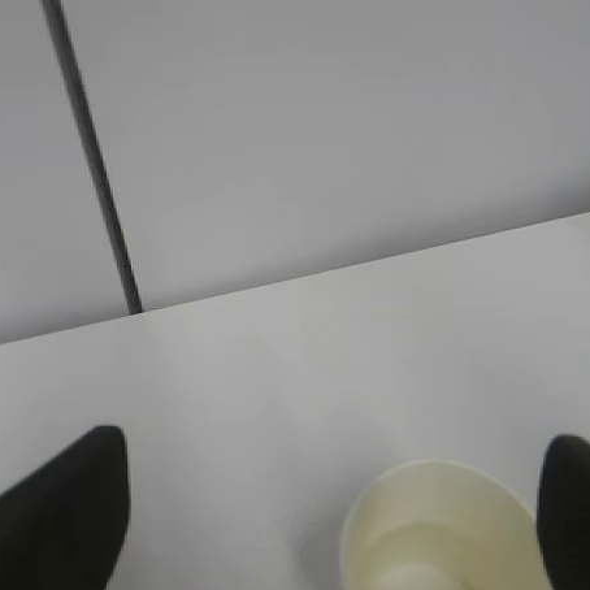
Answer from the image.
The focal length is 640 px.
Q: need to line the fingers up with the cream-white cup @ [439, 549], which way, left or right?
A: right
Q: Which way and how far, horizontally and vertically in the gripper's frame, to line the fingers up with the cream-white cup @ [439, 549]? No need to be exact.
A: right 0.04 m, then down 0.12 m
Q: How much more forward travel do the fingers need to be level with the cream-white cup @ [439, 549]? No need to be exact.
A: approx. 0.11 m
